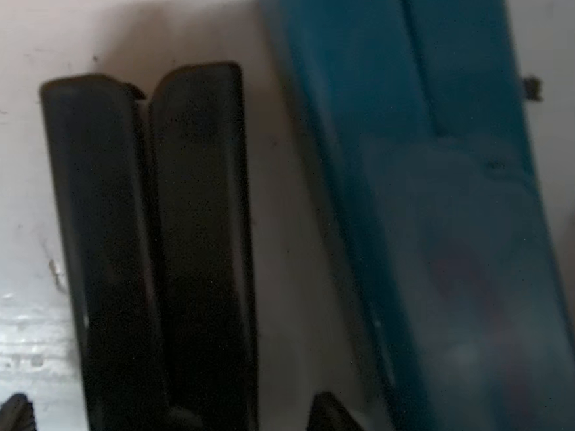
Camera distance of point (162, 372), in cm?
7.9
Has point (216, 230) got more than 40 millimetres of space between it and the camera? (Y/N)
Y.
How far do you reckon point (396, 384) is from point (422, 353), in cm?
0.7
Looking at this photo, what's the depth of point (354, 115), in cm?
7.5
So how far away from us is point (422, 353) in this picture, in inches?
3.2
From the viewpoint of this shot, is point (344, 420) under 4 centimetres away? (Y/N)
N.
